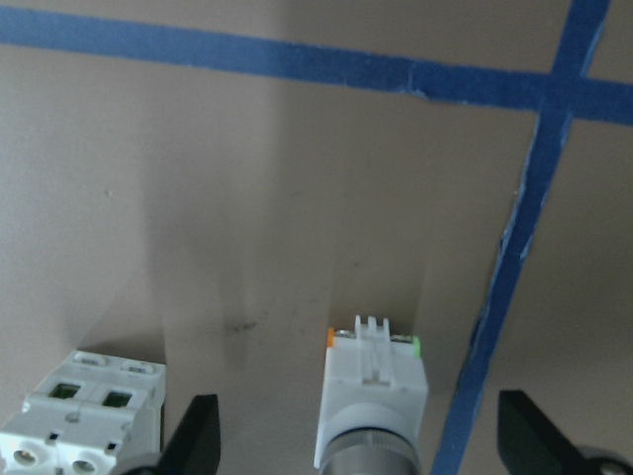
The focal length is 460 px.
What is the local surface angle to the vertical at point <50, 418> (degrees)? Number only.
2
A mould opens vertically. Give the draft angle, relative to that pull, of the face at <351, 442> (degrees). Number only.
4
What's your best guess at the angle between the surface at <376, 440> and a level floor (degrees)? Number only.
85
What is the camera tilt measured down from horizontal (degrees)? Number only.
66
